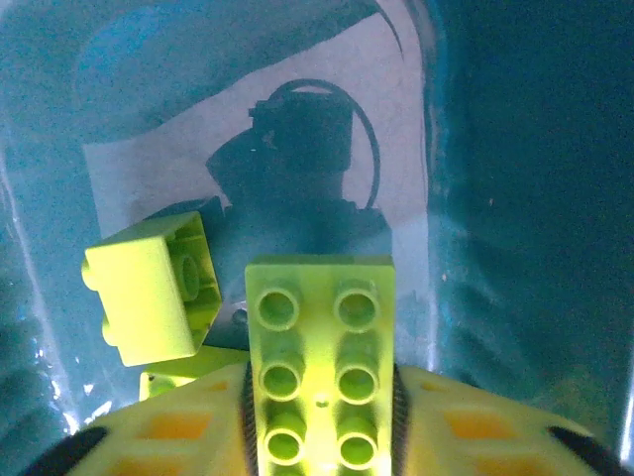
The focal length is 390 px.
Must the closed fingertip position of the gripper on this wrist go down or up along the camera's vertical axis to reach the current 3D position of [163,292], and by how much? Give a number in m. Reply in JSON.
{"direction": "up", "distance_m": 0.023}

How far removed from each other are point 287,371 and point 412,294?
0.196 feet

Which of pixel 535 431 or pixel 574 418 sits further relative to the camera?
pixel 574 418

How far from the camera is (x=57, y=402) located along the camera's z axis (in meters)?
0.132

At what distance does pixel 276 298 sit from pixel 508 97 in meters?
0.069

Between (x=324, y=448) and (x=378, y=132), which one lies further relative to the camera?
(x=378, y=132)

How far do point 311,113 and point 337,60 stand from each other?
0.62 inches

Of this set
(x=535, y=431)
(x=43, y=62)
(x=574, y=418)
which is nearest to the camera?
(x=535, y=431)

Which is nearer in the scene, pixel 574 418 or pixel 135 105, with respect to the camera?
pixel 574 418

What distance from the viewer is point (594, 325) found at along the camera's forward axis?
2.94 inches

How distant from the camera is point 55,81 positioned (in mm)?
105

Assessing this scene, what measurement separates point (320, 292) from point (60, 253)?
91 millimetres

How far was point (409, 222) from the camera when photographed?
12.1 centimetres

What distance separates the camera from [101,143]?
111 millimetres

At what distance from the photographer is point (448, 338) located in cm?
12.9

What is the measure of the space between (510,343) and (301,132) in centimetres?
8.1

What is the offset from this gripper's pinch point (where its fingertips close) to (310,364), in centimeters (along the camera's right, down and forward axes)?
(-0.3, -0.9, -1.2)

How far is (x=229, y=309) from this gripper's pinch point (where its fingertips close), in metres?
0.048

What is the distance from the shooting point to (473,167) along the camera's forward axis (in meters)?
0.106

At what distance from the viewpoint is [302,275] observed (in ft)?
0.254

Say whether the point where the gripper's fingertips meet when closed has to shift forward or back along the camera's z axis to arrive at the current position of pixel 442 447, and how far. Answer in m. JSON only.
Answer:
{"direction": "back", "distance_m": 0.034}

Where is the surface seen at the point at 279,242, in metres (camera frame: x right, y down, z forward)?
(-0.012, 0.000, 0.122)

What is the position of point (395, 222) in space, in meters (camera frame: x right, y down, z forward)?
(0.024, -0.006, 0.121)

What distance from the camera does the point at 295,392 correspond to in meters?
0.078

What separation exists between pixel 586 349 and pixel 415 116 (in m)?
0.073

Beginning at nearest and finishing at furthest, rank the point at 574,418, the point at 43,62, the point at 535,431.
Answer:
the point at 535,431, the point at 574,418, the point at 43,62

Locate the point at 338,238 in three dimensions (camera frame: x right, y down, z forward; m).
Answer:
(0.006, -0.001, 0.121)
